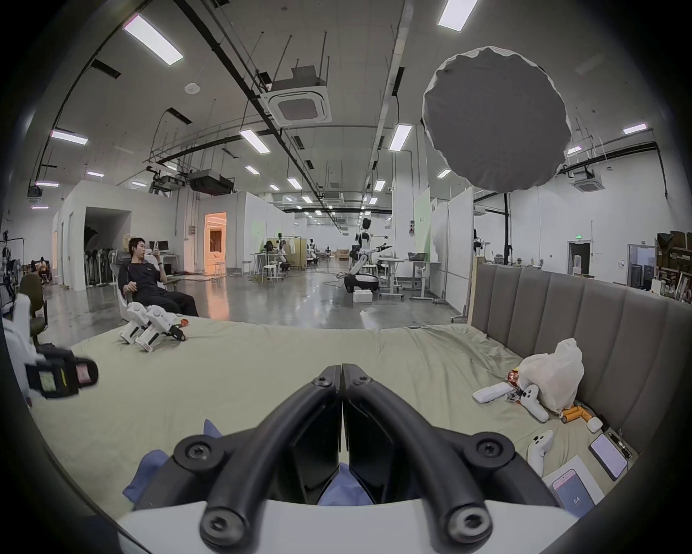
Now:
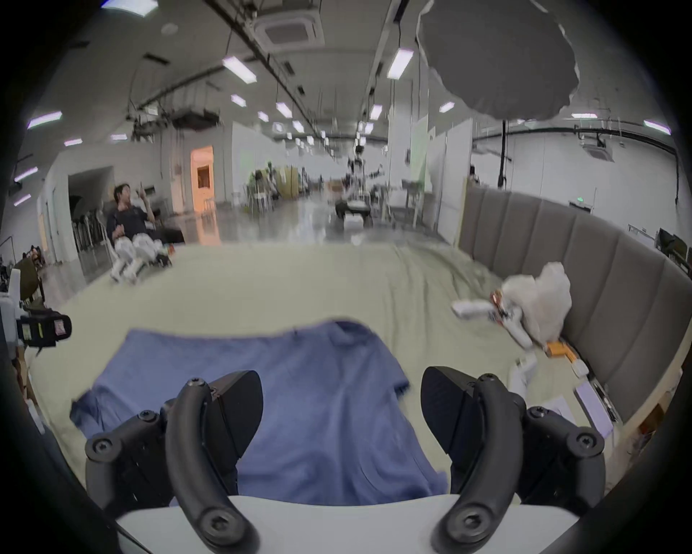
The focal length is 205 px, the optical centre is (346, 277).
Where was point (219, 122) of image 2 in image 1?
[233, 189]
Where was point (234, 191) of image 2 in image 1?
[245, 259]
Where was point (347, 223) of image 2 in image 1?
[356, 297]
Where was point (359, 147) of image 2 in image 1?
[366, 221]
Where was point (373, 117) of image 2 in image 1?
[377, 189]
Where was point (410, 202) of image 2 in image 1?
[417, 272]
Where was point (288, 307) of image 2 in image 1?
hidden
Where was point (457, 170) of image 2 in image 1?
[460, 236]
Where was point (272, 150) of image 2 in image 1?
[282, 220]
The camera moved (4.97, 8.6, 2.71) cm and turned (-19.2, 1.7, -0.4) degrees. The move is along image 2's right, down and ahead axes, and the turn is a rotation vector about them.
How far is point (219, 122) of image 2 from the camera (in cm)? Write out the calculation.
Match in image 1: (233, 189)
Lens distortion: too large to triangulate
Depth ≈ 461.2 cm
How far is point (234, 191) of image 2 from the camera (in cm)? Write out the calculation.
Match in image 1: (245, 259)
Lens distortion: too large to triangulate
Depth ≈ 564.3 cm
